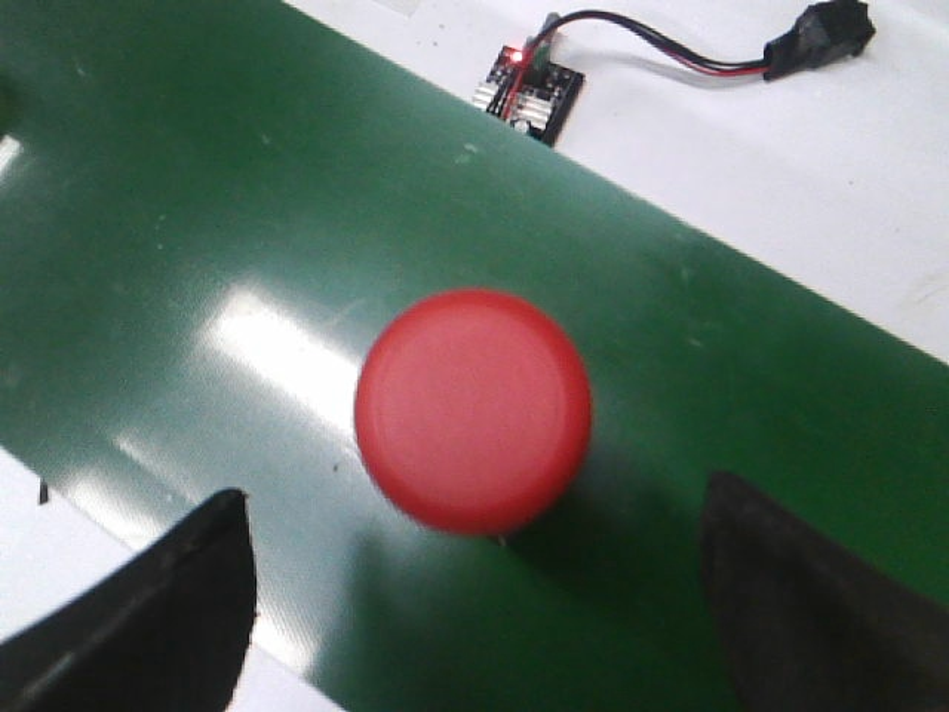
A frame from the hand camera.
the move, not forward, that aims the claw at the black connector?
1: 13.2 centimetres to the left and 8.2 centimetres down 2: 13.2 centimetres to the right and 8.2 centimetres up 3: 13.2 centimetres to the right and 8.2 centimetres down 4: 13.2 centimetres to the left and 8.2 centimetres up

2

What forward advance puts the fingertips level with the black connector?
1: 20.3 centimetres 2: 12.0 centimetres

1

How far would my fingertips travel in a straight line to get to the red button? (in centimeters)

2.4 centimetres

